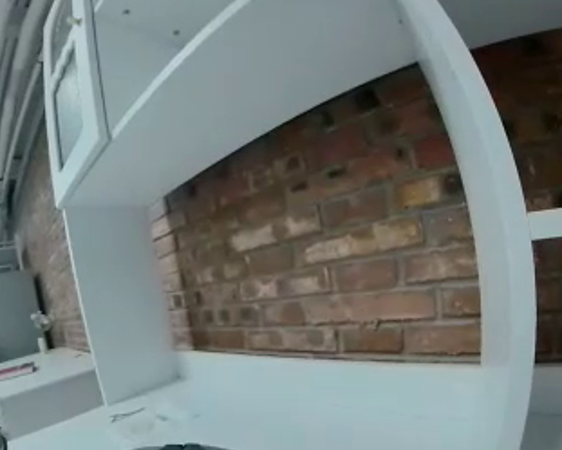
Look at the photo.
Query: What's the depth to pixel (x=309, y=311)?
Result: approximately 54.6 cm
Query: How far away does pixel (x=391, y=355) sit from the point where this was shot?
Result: approximately 46.0 cm
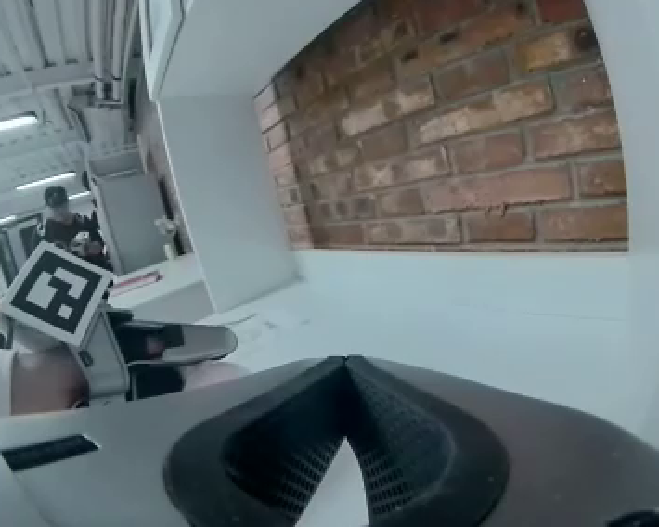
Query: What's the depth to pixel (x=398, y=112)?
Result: approximately 43.5 cm
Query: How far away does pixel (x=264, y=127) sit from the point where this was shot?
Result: approximately 76.8 cm
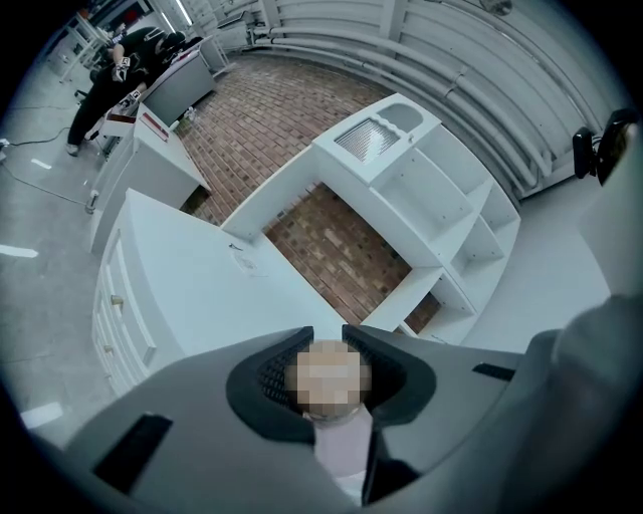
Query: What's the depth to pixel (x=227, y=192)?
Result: approximately 88.6 cm
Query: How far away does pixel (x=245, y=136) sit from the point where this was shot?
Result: approximately 93.2 cm
